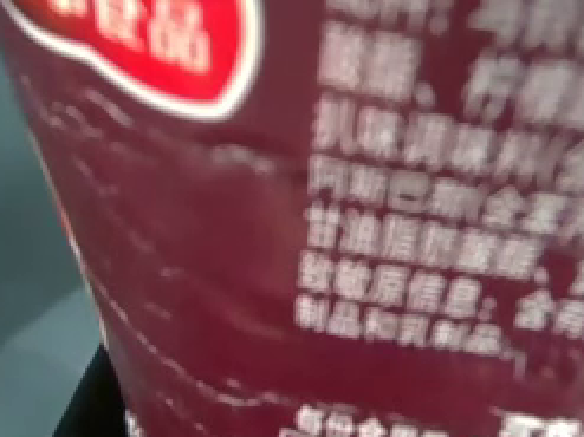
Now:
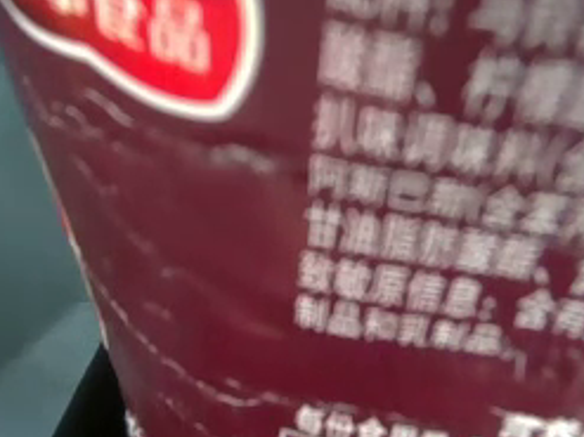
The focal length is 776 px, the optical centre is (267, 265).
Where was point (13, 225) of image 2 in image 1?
[18, 202]
